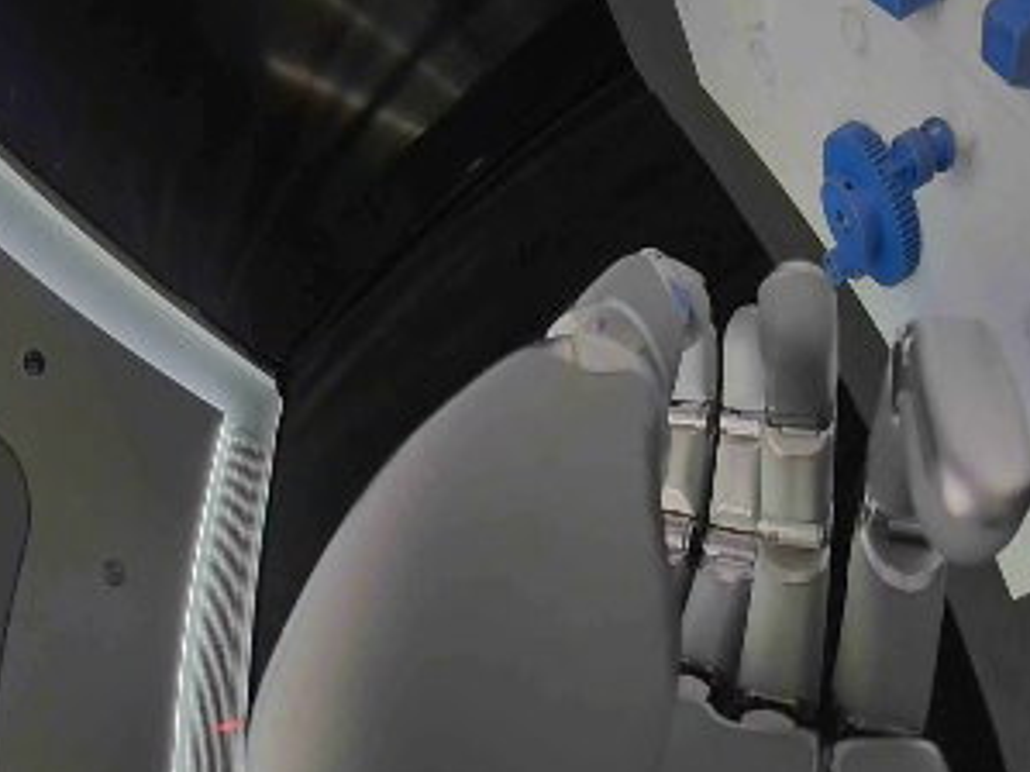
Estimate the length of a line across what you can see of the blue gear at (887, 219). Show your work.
Real span ≈ 4.6 cm
Edges: (887, 146), (887, 284)
Span in the image = 284 - 146 = 138 px
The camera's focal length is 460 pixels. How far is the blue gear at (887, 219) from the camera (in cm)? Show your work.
Distance from the camera = focal length · real span / span in the image = 460 · 4.6 / 138 = 15.3 cm
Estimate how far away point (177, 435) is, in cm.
111.3
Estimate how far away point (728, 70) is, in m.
0.261
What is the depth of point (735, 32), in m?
0.218
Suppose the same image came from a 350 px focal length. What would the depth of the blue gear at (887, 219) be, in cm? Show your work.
Distance from the camera = focal length · real span / span in the image = 350 · 4.6 / 138 = 11.7 cm
